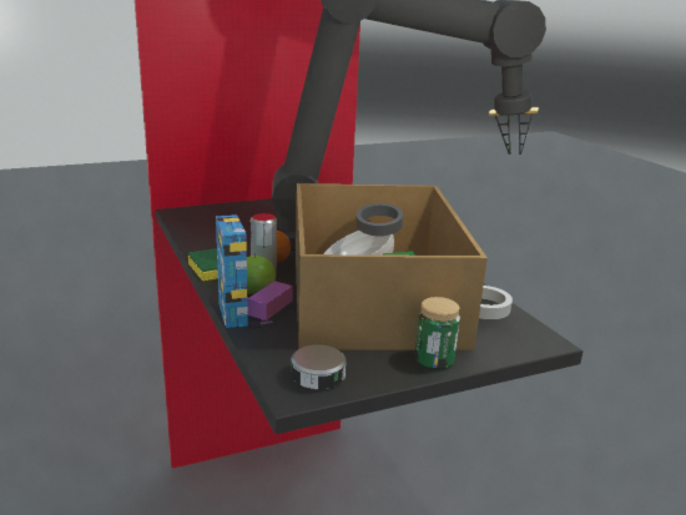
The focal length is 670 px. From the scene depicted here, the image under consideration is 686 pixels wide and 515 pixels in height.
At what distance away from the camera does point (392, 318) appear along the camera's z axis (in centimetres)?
111.3

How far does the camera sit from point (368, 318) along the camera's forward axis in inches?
43.70

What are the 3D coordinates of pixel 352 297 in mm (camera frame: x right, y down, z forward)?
(15, 65, 1092)

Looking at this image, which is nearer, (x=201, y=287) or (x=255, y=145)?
(x=201, y=287)

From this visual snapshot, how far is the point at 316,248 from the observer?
1.477 meters

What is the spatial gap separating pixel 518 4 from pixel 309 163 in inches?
20.88

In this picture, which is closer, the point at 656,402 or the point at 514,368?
the point at 514,368

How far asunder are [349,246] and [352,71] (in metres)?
0.625

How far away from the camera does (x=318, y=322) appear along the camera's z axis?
1105 mm

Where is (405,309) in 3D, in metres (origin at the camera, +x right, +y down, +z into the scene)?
(0.104, 0.087, 1.109)

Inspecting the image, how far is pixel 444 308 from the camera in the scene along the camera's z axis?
3.471 ft

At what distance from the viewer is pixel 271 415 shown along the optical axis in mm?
962

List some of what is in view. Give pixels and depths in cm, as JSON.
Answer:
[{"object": "box", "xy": [270, 301], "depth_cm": 121.0}, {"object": "sponge", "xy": [205, 263], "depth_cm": 136.9}, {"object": "can", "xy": [318, 367], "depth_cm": 100.9}]

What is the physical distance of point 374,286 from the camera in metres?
1.088

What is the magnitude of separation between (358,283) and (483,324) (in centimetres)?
28.8

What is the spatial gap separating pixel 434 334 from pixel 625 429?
1647mm

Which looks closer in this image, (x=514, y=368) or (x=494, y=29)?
(x=514, y=368)

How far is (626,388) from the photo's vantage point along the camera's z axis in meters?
2.626
